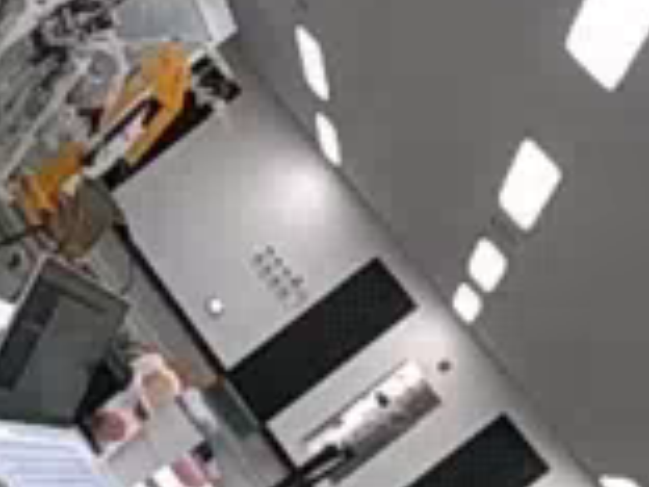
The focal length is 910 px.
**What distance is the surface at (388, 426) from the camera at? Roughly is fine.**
362in

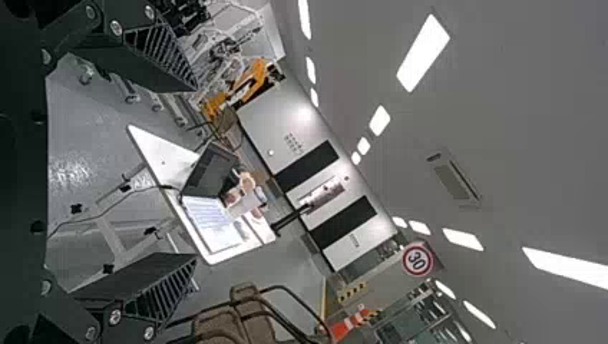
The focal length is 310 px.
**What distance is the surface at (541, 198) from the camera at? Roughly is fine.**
109in

